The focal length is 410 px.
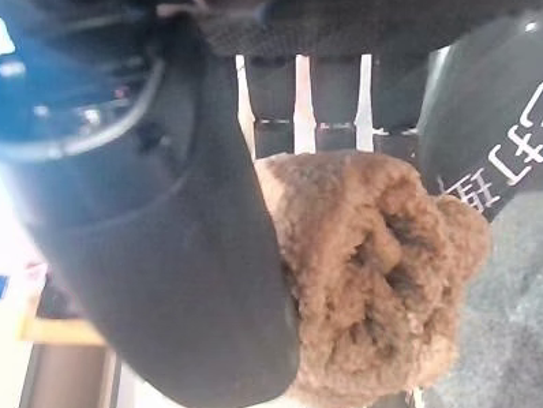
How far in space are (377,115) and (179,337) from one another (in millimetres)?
86

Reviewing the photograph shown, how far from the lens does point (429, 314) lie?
84mm

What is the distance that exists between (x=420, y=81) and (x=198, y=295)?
0.285 feet

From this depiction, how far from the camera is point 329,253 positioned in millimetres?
78

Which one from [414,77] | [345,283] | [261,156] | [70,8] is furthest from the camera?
[261,156]

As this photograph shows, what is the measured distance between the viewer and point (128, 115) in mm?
49

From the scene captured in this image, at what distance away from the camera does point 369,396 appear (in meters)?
0.09

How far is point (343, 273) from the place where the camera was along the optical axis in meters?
0.08

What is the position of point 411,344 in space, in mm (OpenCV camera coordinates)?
(28, 28, 84)

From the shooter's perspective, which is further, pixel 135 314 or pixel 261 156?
pixel 261 156

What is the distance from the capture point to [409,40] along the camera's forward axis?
0.200ft

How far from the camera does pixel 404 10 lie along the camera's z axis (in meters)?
0.05

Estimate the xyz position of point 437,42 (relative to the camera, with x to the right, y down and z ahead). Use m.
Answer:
(0.027, -0.026, 0.063)

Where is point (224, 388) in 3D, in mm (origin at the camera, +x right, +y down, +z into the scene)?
(-9, 36, 85)

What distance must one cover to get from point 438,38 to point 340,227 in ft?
0.12

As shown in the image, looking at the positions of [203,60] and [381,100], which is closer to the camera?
[203,60]

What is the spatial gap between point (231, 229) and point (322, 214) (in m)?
0.02

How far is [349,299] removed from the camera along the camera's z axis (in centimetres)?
8.1

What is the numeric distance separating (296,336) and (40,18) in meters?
0.07

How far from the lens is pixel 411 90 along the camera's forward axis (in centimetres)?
11.6

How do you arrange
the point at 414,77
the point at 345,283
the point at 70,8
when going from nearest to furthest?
the point at 70,8
the point at 345,283
the point at 414,77

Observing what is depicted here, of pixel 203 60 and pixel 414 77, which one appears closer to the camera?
pixel 203 60

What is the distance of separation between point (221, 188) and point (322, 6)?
0.03 metres
